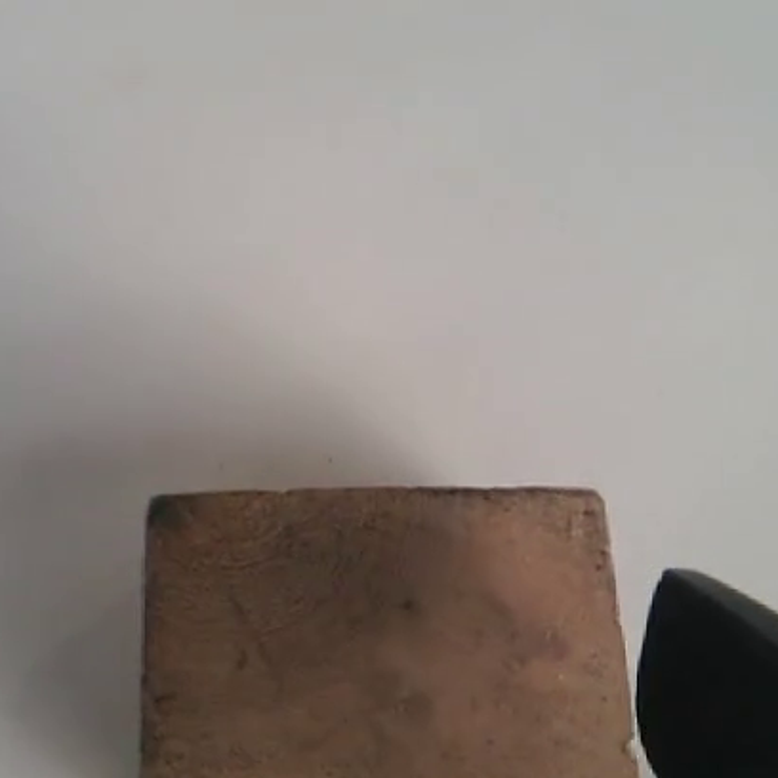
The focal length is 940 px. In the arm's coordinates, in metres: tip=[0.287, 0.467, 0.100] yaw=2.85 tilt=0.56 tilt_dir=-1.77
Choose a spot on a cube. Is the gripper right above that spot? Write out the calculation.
Cube: at (389, 708)
Where the gripper would land: (280, 669)
Error right in the image ~ 0.017 m
Error up in the image ~ -0.005 m
Image right, in the arm's axes = (cos(yaw), sin(yaw)) = (cos(2.85), sin(2.85)) = (-0.958, 0.287)
Image up, in the arm's axes = (-sin(yaw), cos(yaw)) = (-0.287, -0.958)
Move = error right * image right + error up * image up = 0.017 * (-0.958, 0.287) + (-0.005) * (-0.287, -0.958) = (-0.015, 0.010) m
Target = tip + move = (0.287, 0.467) + (-0.015, 0.010) = (0.272, 0.477) m
Distance to move = sqrt((-0.015)**2 + 0.010**2) = 0.018 m
Lined up (within 0.02 m)? 0.018 < 0.02, so yes
